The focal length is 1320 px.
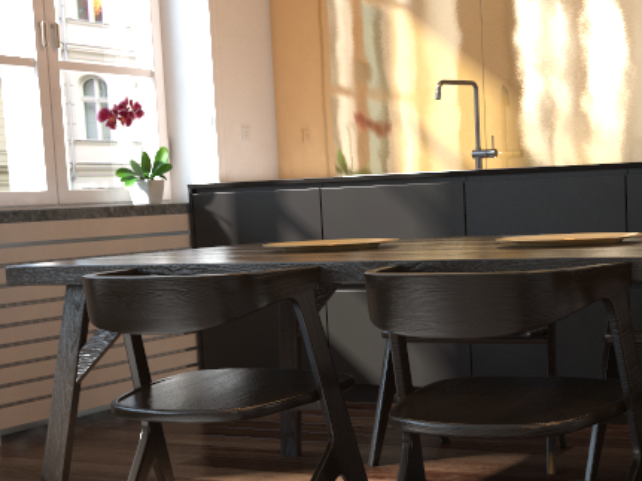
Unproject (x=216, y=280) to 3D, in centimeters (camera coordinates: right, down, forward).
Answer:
(-20, 8, 263)

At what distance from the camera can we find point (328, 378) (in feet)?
9.19

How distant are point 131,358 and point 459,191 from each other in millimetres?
2131

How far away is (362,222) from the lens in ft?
16.8

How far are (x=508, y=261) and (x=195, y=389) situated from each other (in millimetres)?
813

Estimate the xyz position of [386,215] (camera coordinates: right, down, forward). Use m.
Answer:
(0.25, -0.10, 5.07)

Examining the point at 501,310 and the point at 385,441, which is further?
the point at 385,441

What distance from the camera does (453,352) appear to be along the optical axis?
494 cm

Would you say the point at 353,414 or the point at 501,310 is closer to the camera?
the point at 501,310

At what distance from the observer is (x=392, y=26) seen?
581 centimetres

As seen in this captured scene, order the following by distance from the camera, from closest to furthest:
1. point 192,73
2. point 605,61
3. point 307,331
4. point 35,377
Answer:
1. point 307,331
2. point 35,377
3. point 605,61
4. point 192,73

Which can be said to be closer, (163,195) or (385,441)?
(385,441)

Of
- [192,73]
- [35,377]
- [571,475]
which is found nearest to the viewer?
[571,475]

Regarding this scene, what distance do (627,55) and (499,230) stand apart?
3.28 ft

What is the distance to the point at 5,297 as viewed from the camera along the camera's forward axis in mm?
4715

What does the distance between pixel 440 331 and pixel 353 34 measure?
3.73 metres

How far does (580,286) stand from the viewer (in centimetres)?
231

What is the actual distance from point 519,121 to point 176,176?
1.52 m

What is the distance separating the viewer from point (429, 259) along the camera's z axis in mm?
2653

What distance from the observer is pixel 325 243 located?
3588 mm

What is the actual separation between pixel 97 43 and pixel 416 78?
46.4 meters

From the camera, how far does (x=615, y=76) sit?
5.27 m

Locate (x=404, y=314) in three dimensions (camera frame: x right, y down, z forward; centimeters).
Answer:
(15, 13, 238)
